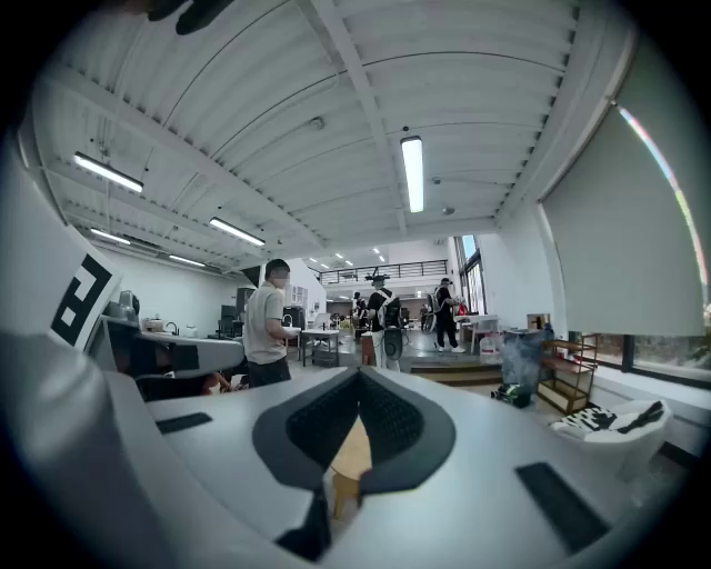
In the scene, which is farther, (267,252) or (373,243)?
(267,252)

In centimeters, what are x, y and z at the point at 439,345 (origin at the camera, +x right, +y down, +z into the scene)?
(168.6, 126.8, 327.7)

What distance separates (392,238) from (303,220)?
1779 millimetres

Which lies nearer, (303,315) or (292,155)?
(292,155)

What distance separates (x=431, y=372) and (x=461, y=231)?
8.652 ft

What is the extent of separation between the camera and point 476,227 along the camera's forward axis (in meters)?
2.795

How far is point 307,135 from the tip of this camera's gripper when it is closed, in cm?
204.5

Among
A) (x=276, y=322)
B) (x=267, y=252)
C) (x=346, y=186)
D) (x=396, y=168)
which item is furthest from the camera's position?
(x=267, y=252)

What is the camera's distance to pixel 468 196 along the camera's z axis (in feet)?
7.207

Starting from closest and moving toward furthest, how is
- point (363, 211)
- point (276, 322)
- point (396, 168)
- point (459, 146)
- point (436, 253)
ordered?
point (276, 322), point (459, 146), point (396, 168), point (363, 211), point (436, 253)

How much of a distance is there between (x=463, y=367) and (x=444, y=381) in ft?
1.649

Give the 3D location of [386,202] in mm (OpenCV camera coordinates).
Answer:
(417, -1321, 2515)

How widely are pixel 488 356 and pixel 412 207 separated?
2.679 m

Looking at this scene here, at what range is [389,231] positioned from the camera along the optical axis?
335.1 centimetres

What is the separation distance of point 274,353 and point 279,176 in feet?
6.856

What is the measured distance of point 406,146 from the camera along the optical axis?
1.186 metres

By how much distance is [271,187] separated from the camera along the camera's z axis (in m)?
2.007

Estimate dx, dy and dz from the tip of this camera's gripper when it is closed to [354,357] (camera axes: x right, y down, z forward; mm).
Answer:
(-96, 1426, 3196)

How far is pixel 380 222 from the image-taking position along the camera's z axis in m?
3.121

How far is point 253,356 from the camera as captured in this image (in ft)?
3.532

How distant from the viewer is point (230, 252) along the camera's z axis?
4.211 m

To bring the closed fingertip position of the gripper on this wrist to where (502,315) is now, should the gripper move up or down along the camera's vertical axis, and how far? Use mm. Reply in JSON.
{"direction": "down", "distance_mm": 560}

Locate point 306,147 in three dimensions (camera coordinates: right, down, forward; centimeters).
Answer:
(-57.9, -148.7, 146.4)

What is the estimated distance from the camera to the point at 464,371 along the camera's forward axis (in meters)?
2.305

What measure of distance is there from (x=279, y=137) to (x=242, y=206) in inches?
62.07

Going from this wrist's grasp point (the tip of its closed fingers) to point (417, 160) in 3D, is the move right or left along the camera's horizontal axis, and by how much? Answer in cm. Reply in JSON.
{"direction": "right", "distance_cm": 55.0}
